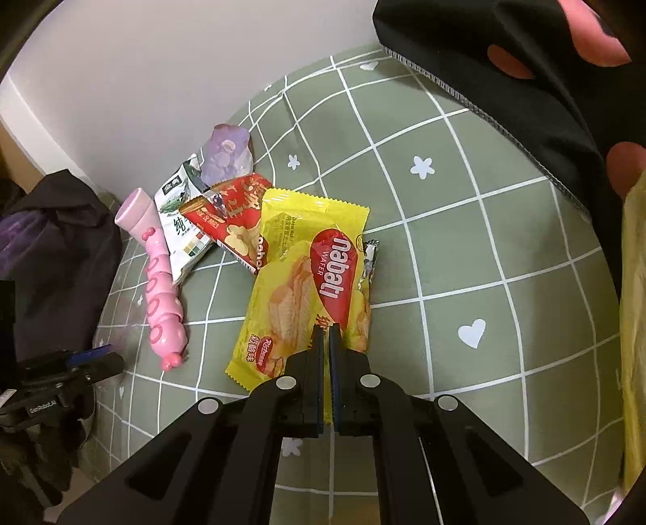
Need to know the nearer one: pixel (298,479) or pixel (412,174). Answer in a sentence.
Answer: In the comparison between pixel (298,479) and pixel (412,174), the closer to the camera is pixel (298,479).
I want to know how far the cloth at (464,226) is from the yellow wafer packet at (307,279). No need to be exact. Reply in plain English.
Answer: Straight-line distance, the cloth at (464,226) to the yellow wafer packet at (307,279): 9 centimeters.
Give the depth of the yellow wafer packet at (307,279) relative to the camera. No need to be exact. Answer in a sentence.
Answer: Relative to the camera, the yellow wafer packet at (307,279) sits at a depth of 12 centimeters.
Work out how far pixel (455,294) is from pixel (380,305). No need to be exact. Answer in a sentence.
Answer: The direct distance between pixel (455,294) and pixel (380,305) works out to 4 centimeters.
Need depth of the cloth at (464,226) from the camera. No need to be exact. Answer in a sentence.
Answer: The picture puts the cloth at (464,226) at a depth of 12 centimeters.
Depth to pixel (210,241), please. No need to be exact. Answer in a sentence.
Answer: The depth of pixel (210,241) is 18 centimeters.
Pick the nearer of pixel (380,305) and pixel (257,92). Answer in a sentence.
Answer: Out of pixel (380,305) and pixel (257,92), closest to the camera is pixel (380,305).
